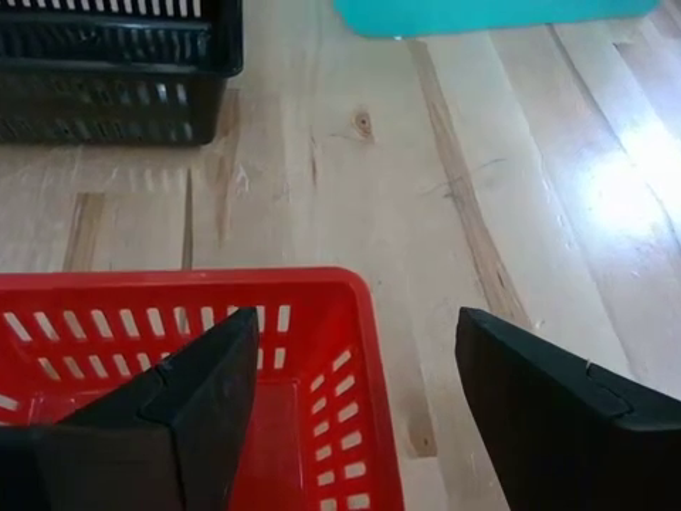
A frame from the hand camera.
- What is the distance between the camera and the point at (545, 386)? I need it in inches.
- Approx. 3.0 in.
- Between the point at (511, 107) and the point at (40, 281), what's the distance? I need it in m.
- Approx. 0.242 m.
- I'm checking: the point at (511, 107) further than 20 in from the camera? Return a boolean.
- False
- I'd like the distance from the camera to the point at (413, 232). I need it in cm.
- Approx. 20.5 cm.
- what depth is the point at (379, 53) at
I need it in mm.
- Approx. 262 mm.
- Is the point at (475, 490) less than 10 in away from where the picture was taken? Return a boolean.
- True
